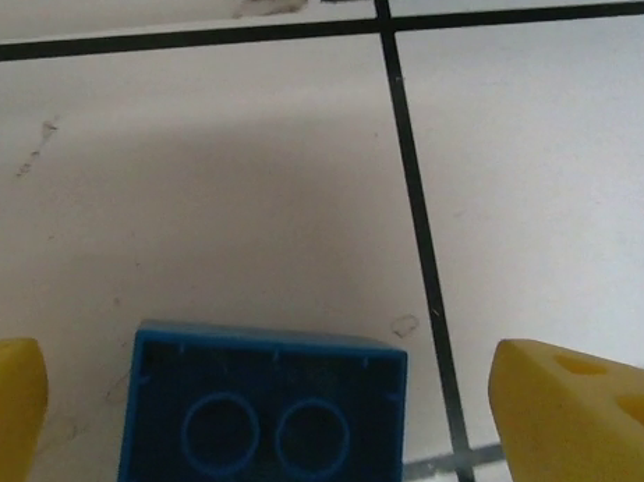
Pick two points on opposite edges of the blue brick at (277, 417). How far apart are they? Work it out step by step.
Physical span ≈ 4.7 cm
Edge pixels: (129, 409), (403, 425)
Apparent span = √((403 - 129)² + (425 - 409)²) = 274 px
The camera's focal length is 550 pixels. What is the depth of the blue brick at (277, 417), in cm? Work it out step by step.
Depth = focal length · physical span / apparent span = 550 · 4.7 / 274 = 9.4 cm
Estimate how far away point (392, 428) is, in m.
0.096
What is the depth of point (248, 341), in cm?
9.4
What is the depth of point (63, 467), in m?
0.107
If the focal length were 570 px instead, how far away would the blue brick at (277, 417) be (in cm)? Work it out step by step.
Depth = focal length · physical span / apparent span = 570 · 4.7 / 274 = 9.8 cm
